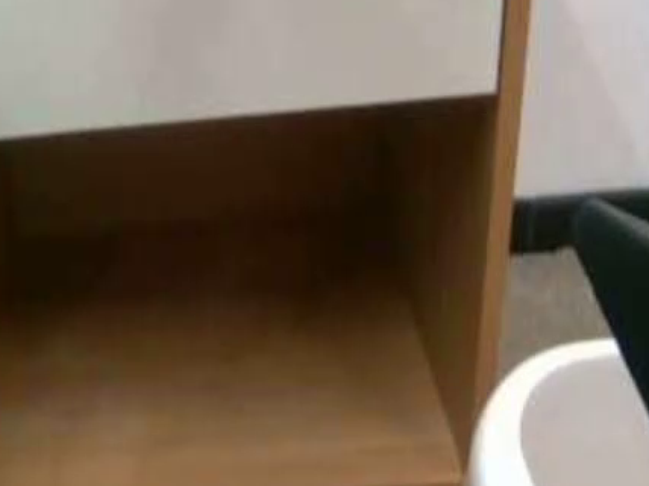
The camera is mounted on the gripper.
what depth is the spot at (575, 379) at
I need it in m.
about 0.263 m
What's the distance from my viewpoint to the spot at (440, 411) in m?
about 0.561 m
What's farther from the viewpoint: the spot at (587, 9) or the spot at (238, 71)?
the spot at (587, 9)
Tell me how far it is between the spot at (352, 350) and the spot at (587, 9). I need it in m.
about 0.357 m
What's the straight distance from the spot at (238, 71) over to the spot at (575, 379) in m?
about 0.203 m
Measured from the camera, is the spot at (293, 52) farther than the spot at (352, 350)? (Y/N)
N
How far from the spot at (440, 411) is the spot at (18, 180) in m?
about 0.436 m
